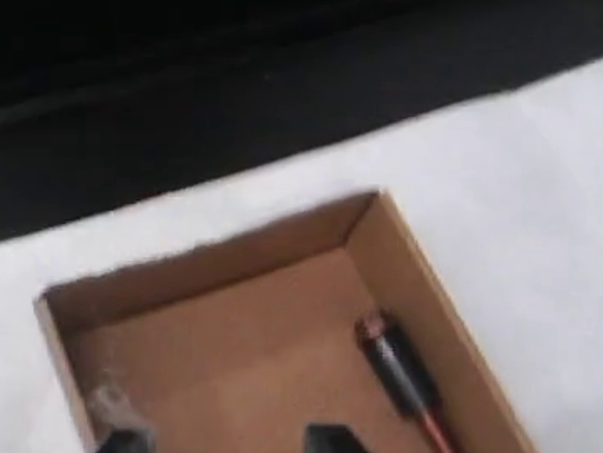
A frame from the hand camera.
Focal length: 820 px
The distance from the camera to the surface at x=69, y=159 comes out to 364 millimeters.
Of the surface at x=446, y=126 and the surface at x=40, y=161, the one sitting further away is the surface at x=446, y=126.
Along the camera's viewing axis, the black sleeve near x=408, y=388 is 332 millimeters out.
The estimated distance from the black sleeve near x=408, y=388 to the surface at x=271, y=196 is 106 millimeters.
In the real scene, the surface at x=329, y=348 and the surface at x=246, y=196 are separated by 79 millimeters, point to point.
As far as I can tell, the surface at x=271, y=196 is 376 millimeters from the camera.
